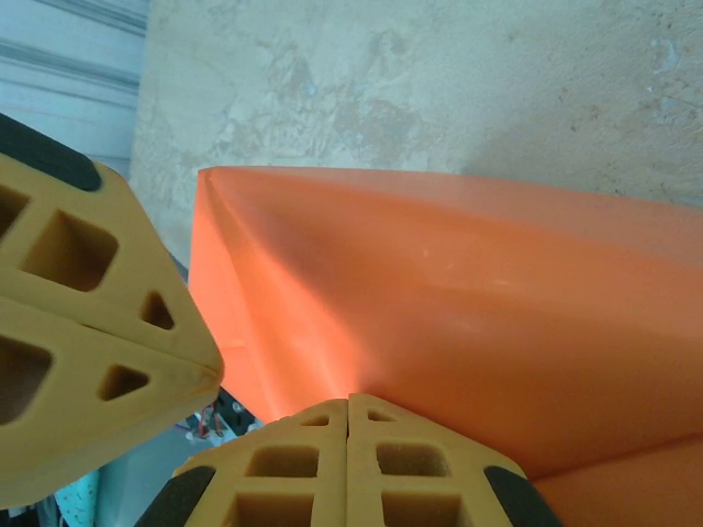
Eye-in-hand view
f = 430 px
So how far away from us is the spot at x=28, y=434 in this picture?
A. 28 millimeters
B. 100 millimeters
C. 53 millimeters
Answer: C
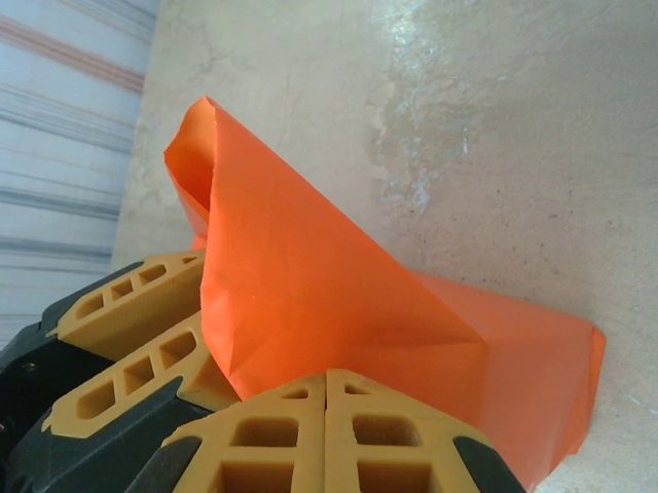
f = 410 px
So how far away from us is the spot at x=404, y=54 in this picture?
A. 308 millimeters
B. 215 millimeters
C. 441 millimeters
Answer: A
